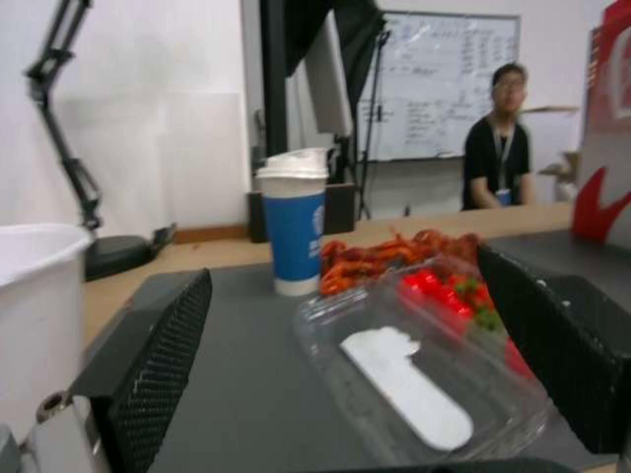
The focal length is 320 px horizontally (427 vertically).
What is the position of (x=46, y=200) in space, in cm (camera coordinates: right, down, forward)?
(-55.3, -6.2, 64.9)

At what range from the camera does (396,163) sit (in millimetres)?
2881

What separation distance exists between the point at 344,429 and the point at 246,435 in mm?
66

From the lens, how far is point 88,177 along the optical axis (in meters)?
0.547

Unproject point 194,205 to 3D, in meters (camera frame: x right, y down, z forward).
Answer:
(-0.260, -0.056, 0.685)

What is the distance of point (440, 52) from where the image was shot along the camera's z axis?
8.564ft

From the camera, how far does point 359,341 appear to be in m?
0.287

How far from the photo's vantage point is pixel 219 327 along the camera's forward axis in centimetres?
34.7

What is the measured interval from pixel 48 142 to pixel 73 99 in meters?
0.082

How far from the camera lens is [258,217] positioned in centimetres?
63.9

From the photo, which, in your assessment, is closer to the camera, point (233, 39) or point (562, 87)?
point (233, 39)

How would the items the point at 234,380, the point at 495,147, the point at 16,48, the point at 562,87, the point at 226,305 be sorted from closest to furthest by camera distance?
1. the point at 234,380
2. the point at 226,305
3. the point at 16,48
4. the point at 495,147
5. the point at 562,87

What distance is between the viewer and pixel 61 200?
2.148 ft

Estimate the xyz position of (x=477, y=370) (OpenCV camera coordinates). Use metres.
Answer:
(0.121, 0.072, 0.235)

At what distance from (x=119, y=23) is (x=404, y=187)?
2.624m

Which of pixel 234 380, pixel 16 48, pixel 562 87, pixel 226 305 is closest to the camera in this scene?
pixel 234 380

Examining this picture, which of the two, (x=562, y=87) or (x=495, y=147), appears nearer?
(x=495, y=147)

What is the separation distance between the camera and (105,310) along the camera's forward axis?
0.402 metres

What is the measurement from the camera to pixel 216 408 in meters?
0.237

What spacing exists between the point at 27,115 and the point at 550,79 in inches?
141.73

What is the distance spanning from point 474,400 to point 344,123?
112.6 centimetres

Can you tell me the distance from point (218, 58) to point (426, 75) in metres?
2.362

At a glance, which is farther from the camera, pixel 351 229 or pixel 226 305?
pixel 351 229
